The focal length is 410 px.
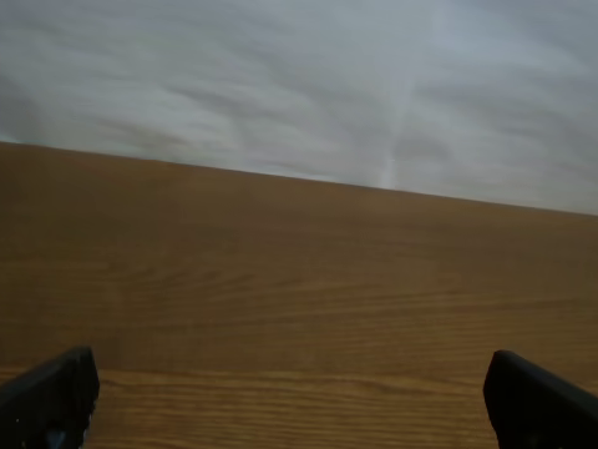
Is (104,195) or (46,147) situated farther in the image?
(46,147)

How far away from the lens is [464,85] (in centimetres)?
61.0

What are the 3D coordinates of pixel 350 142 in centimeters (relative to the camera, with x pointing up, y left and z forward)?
(12.8, -8.1, 63.6)

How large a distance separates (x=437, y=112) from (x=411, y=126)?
0.142 feet

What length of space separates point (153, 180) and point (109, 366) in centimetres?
31.6

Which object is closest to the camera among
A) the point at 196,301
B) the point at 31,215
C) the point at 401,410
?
the point at 401,410

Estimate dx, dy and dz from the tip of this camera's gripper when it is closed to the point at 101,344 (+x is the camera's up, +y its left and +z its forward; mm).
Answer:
(-56, 148, 206)

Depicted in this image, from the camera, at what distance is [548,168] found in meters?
0.708

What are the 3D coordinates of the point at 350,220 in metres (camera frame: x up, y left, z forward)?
(0.006, -0.071, 0.559)

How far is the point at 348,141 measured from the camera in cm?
63.4

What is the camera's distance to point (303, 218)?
53.7cm

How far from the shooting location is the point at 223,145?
2.010ft

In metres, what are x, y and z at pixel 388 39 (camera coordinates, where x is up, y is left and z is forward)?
(0.256, -0.123, 0.562)

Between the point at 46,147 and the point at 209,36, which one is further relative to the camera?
the point at 46,147

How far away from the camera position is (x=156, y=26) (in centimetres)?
51.7

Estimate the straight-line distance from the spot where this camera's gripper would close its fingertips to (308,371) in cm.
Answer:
23.7

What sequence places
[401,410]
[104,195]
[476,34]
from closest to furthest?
1. [401,410]
2. [104,195]
3. [476,34]

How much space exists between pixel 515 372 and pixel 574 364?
384 millimetres

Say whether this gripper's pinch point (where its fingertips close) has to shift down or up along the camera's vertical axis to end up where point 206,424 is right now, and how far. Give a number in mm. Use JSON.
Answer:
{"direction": "down", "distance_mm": 96}

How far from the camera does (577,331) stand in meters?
0.435

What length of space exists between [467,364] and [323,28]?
0.445m

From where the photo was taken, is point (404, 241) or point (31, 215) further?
point (404, 241)

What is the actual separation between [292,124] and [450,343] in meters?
0.379

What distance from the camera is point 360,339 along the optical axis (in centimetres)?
36.0

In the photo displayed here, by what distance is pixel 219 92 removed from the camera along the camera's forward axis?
1.876 ft

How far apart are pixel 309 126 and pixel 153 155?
9.45 inches

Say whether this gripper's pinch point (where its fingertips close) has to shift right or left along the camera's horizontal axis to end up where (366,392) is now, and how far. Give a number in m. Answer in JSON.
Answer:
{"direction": "right", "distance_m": 0.055}
